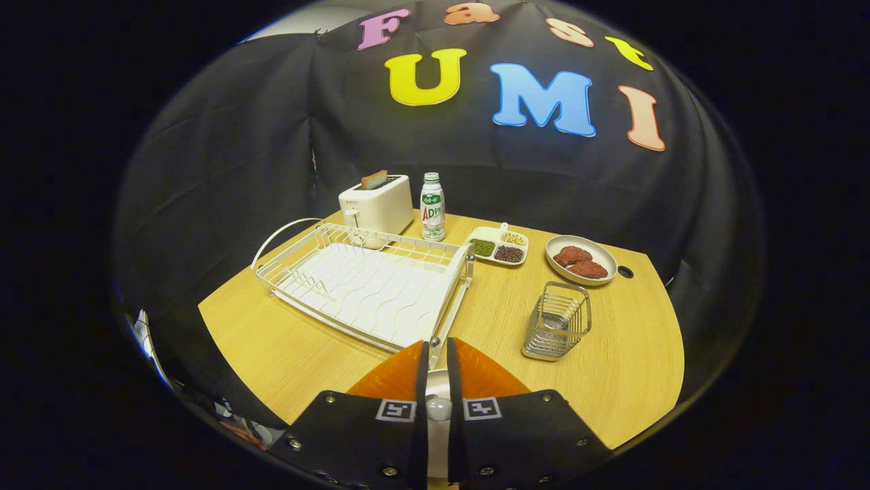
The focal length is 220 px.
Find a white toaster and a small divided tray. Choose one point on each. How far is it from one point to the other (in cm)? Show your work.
White toaster: at (376, 208), depth ~ 48.3 cm
Small divided tray: at (497, 235), depth ~ 60.7 cm
Difference in the image plane ~ 31.0 cm
Depth difference = 60.7 - 48.3 = 12.4 cm
Straight-line distance = sqrt(difference in the image plane**2 + depth difference**2) = sqrt(31.0**2 + 12.4**2) = 33.4 cm
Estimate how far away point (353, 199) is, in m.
0.464
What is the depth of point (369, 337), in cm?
28.2
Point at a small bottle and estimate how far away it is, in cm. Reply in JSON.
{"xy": [433, 213], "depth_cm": 53.6}
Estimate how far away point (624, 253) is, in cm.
54.3
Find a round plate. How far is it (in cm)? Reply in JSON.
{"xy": [563, 240], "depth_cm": 56.8}
